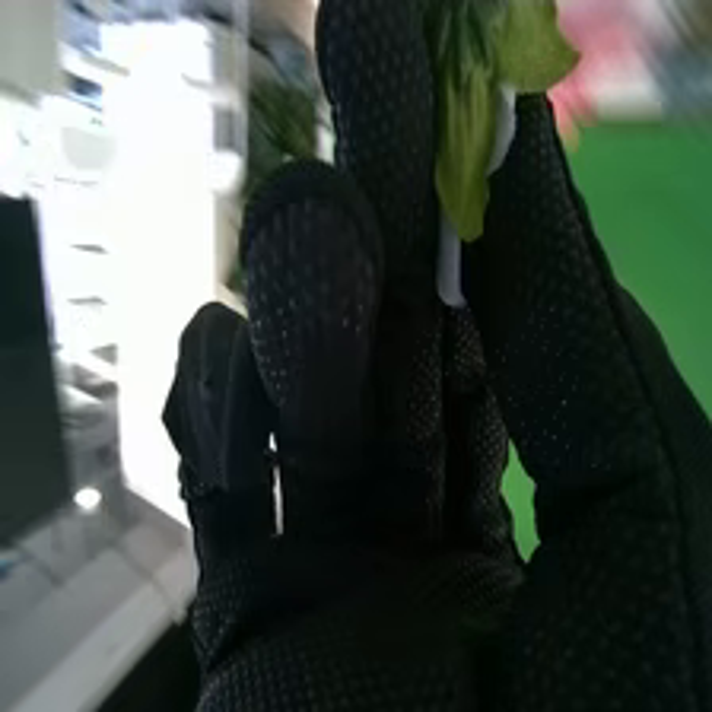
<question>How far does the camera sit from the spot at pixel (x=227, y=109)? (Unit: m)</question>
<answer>2.22 metres</answer>
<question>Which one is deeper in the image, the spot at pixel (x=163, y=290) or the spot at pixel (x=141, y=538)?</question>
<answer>the spot at pixel (x=141, y=538)</answer>
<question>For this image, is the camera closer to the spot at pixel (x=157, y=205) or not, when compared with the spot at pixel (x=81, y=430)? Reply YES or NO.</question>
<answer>YES</answer>
